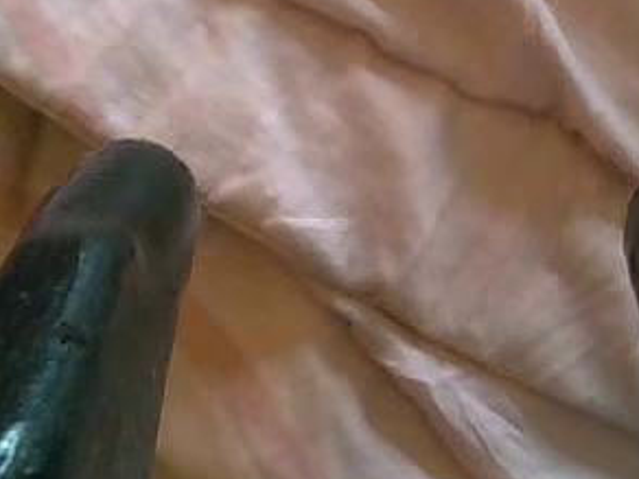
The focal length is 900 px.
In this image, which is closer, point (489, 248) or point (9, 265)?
point (9, 265)

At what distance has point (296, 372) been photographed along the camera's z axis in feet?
0.66

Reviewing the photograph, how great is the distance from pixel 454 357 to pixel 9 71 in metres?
0.11

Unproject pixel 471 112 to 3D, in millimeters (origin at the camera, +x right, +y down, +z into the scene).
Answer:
(34, -28, 194)

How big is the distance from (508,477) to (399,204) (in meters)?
0.06

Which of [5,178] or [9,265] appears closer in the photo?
[9,265]

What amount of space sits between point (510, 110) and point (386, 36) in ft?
0.11

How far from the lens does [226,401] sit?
202 mm

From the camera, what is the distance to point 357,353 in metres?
0.20

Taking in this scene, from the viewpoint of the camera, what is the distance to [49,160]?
0.681 feet

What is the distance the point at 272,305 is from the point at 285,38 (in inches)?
2.36

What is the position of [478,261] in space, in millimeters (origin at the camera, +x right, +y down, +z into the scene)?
(35, 5, 194)

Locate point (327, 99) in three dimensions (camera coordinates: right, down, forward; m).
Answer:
(0.001, -0.031, 0.195)

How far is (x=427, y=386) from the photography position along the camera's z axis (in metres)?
0.20

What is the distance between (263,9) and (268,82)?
0.056 feet

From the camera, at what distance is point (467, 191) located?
194 mm

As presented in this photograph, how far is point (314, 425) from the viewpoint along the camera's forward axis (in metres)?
0.20

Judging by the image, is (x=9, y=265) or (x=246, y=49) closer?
(x=9, y=265)

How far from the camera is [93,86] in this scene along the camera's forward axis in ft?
0.61

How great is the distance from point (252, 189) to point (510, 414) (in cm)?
7.5

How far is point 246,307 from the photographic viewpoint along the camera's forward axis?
200 millimetres
